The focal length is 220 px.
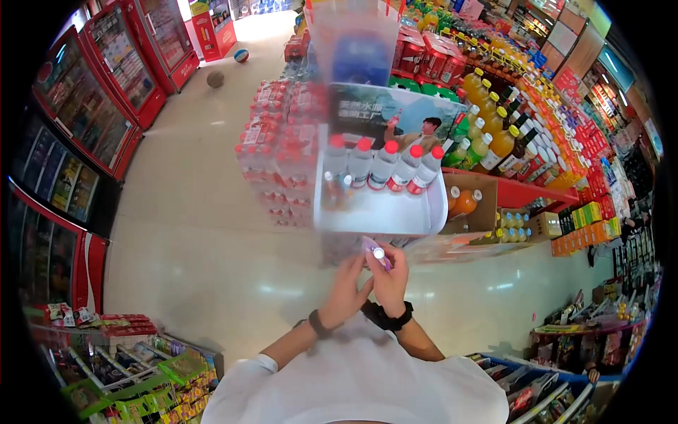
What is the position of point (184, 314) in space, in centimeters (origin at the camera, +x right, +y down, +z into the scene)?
(-128.8, 85.1, 131.1)

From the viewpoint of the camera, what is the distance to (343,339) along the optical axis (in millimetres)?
400

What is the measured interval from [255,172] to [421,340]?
0.840 m

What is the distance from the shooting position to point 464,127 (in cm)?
51.0

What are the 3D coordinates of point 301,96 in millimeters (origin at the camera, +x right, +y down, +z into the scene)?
(-171, -525, 870)

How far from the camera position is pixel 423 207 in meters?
0.677

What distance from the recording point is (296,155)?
728 mm

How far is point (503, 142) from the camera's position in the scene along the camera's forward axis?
0.554 meters

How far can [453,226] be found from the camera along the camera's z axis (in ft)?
2.792

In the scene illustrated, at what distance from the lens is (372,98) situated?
40.4 centimetres

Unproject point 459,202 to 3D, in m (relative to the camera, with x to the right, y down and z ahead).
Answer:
(0.436, -0.035, 0.699)

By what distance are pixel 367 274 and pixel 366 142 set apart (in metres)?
0.296

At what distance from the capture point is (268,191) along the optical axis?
1076 mm

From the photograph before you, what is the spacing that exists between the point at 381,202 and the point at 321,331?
43.9 centimetres

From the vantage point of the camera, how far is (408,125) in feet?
1.547
